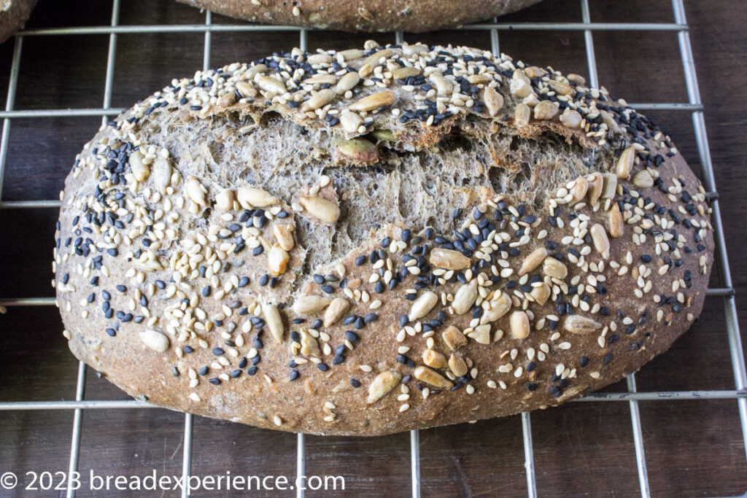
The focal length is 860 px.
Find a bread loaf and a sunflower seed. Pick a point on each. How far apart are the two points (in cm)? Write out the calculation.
Bread loaf: at (376, 239), depth ≈ 21.3 cm
Sunflower seed: at (374, 100), depth ≈ 21.8 cm
Difference in the image plane ≈ 3.5 cm
Depth difference = 21.8 − 21.3 = 0.5 cm
Total distance = √(difference in the image plane² + depth difference²) = √(3.5² + 0.5²) = 3.5 cm
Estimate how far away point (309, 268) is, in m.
0.214
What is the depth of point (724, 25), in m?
0.283
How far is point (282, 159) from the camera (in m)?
0.218
